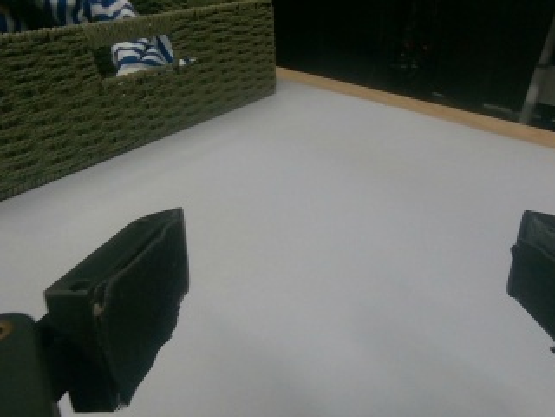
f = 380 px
Prompt: What's the depth of point (326, 285) in this frame in mm? A rough figure will do. Just the number.
Response: 240

Prompt: Measure the straight-line distance from point (124, 251) to point (463, 337). Use mm. A rough figure will do. Just the number.
Response: 195

Prompt: Depth reading at point (432, 225) in mm? A rough figure will do. Just the number.
Response: 278

Prompt: Does the camera see point (463, 337) at a greater distance than point (108, 101)? (Y/N)
Response: N

Prompt: Measure how far point (326, 285) and point (108, 101) are from each other. Use mm. A rough figure will do. Just the number.
Response: 275

Prompt: how far point (432, 225) from point (533, 238)
Use mm. A rough figure will do. Just the number.
Response: 207

